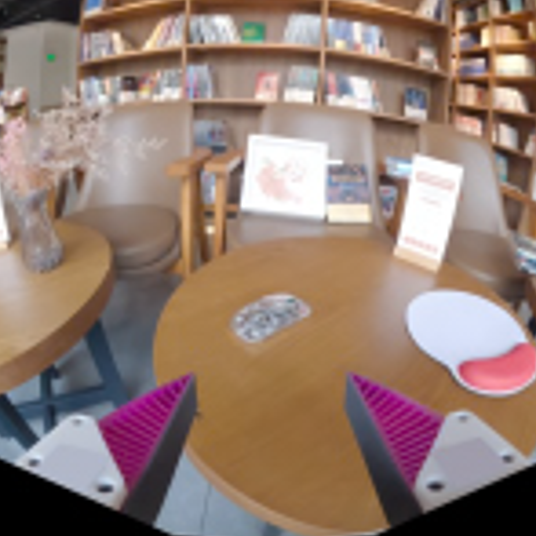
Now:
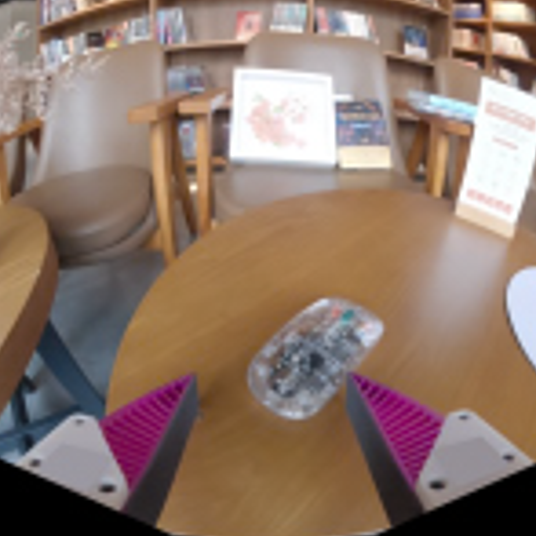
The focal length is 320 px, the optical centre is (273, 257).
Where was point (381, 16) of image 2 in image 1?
[385, 79]
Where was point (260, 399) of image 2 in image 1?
[237, 333]
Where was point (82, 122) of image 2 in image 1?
[122, 164]
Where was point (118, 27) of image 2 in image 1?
[151, 75]
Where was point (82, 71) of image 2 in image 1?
[124, 123]
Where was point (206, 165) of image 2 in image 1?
[222, 214]
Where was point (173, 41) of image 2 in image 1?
[200, 95]
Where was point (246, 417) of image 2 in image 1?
[228, 340]
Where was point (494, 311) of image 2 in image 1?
[395, 312]
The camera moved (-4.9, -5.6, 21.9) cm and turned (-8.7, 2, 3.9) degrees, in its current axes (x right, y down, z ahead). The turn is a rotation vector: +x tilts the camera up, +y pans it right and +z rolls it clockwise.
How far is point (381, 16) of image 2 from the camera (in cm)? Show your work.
Match in image 1: (385, 79)
Lens distortion: too large to triangulate
Estimated depth ≈ 155.0 cm
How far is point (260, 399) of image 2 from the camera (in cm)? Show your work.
Match in image 1: (237, 333)
Lens distortion: too large to triangulate
Estimated depth ≈ 20.1 cm
